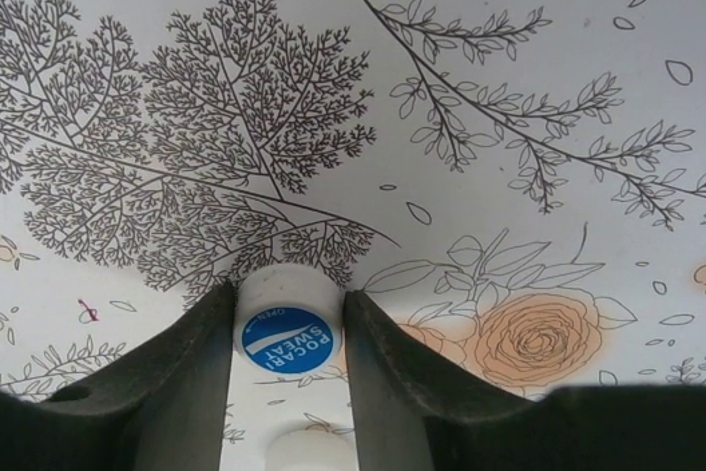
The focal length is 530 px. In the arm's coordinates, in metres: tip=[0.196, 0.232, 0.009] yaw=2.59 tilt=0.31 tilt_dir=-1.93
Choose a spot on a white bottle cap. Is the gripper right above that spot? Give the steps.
White bottle cap: pixel (286, 337)
Where the gripper would land: (287, 298)
Error right in the image ≈ 0.001 m
Error up in the image ≈ -0.002 m
Image right, in the arm's axes = (cos(yaw), sin(yaw)) = (cos(2.59), sin(2.59)) = (-0.852, 0.524)
Image up, in the arm's axes = (-sin(yaw), cos(yaw)) = (-0.524, -0.852)
Move = error right * image right + error up * image up = 0.001 * (-0.852, 0.524) + (-0.002) * (-0.524, -0.852) = (0.000, 0.002) m
New position = tip + move = (0.196, 0.232) + (0.000, 0.002) = (0.196, 0.234) m
Distance to move = sqrt(0.000^2 + 0.002^2) = 0.002 m
Lined up (within 0.02 m)? 0.002 < 0.02, so yes
